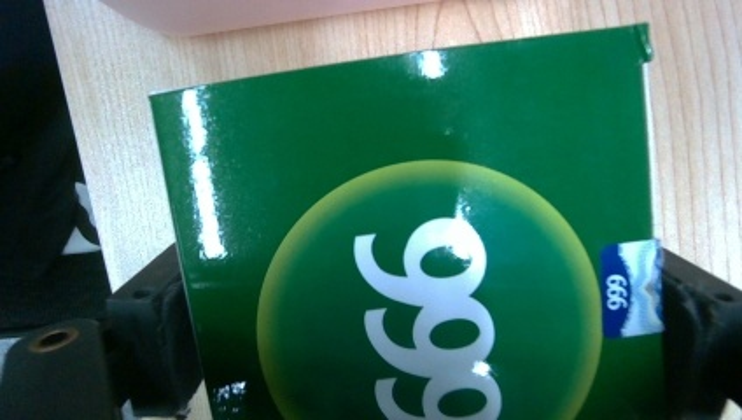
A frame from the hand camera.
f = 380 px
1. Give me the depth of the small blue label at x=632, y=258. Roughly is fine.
Approximately 6 centimeters
